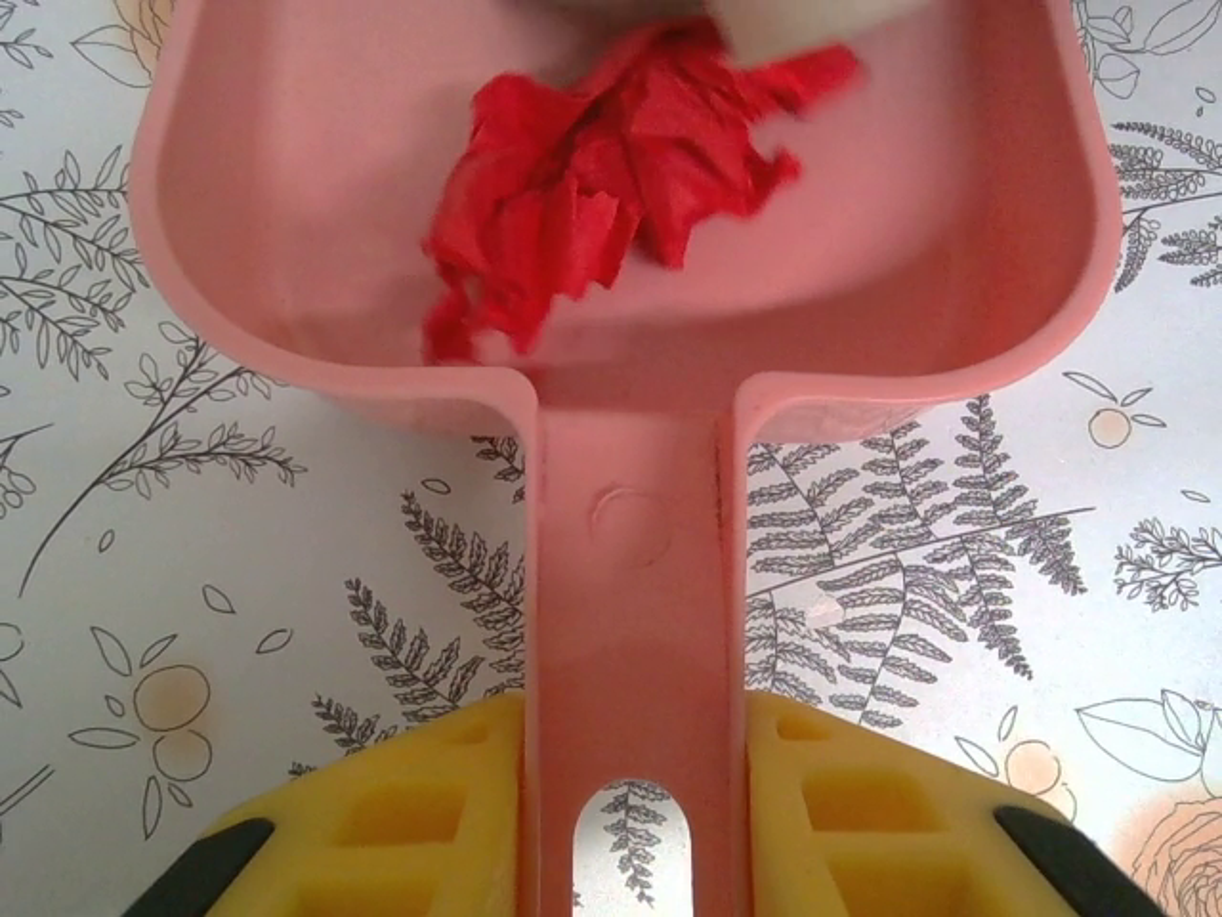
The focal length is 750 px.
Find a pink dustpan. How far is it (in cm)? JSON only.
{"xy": [936, 258], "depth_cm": 12.8}
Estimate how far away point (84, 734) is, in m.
0.127
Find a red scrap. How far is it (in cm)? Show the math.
Pixel: (617, 161)
Endpoints: (573, 87), (674, 269)
Size in the image = sqrt((674 - 573)^2 + (269 - 87)^2) = 208 px
True size ≈ 3.4 cm
Distance = focal length * true size / size in the image = 750 * 3.4 / 208 = 12.3 cm
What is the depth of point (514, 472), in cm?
13.6
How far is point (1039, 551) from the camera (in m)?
0.141
